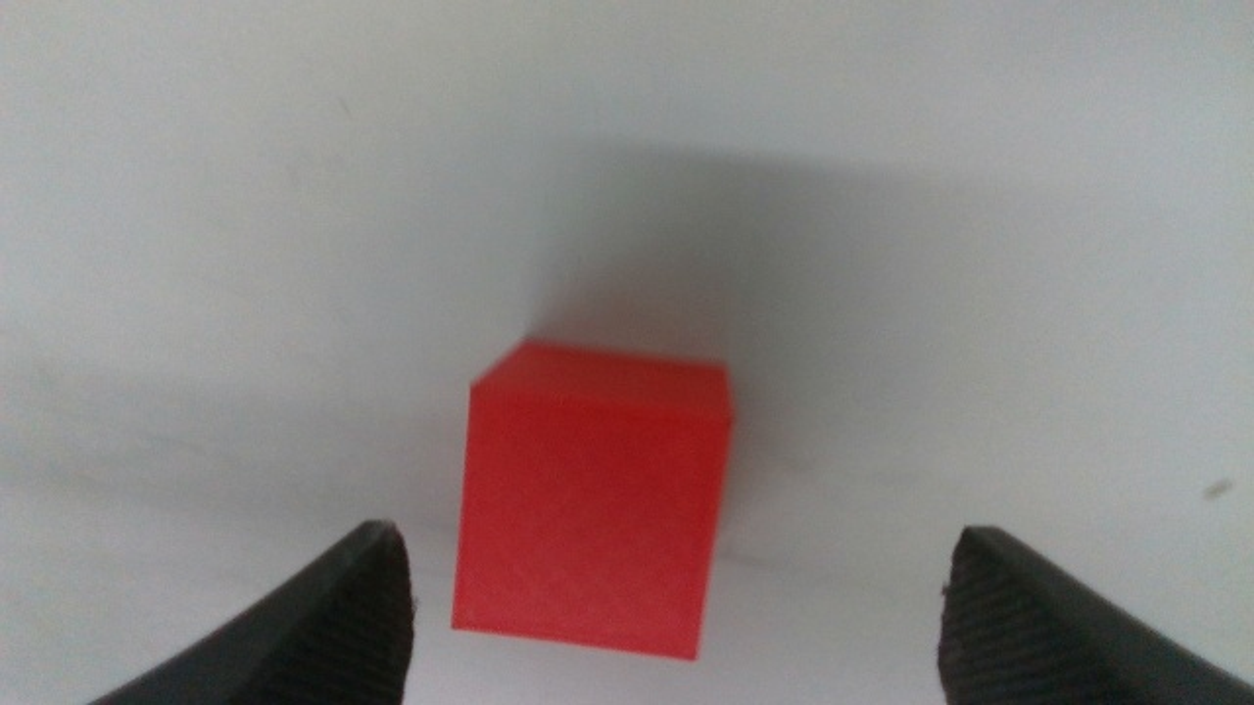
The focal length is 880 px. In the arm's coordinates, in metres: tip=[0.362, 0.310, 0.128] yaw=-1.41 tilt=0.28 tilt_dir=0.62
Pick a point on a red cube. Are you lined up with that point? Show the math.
Red cube: at (592, 490)
Going straight down, the gripper lands at: (694, 499)
Error right in the picture ≈ -0.018 m
Error up in the picture ≈ 0.001 m
Picture right, in the arm's axes = (cos(yaw), sin(yaw)) = (cos(-1.41), sin(-1.41)) = (0.160, -0.987)
Picture up, in the arm's axes = (-sin(yaw), cos(yaw)) = (0.987, 0.160)
Move = error right · picture right + error up · picture up = -0.018 · (0.160, -0.987) + 0.001 · (0.987, 0.160) = (-0.002, 0.018) m
Goal = tip + move = (0.362, 0.310) + (-0.002, 0.018) = (0.360, 0.328) m
Distance to move = √((-0.002)² + 0.018²) = 0.018 m
Lined up (within 0.02 m)? 0.018 < 0.02, so yes
